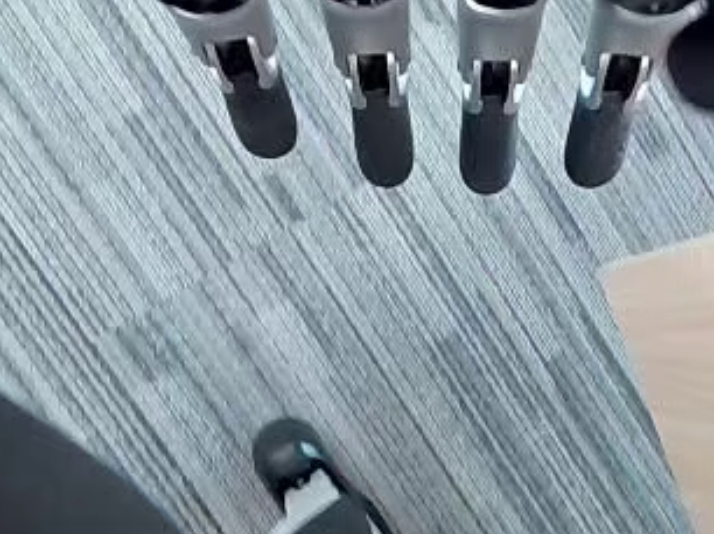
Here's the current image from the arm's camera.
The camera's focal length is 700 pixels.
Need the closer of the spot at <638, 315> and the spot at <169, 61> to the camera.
the spot at <638, 315>
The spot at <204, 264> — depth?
60.2 centimeters
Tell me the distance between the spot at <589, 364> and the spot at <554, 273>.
9.1 centimeters
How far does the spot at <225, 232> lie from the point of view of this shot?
60.6 centimeters
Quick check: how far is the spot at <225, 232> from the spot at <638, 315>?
34.2 centimeters
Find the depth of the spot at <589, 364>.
62.9 centimeters
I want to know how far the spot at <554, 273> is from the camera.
63.6 centimeters
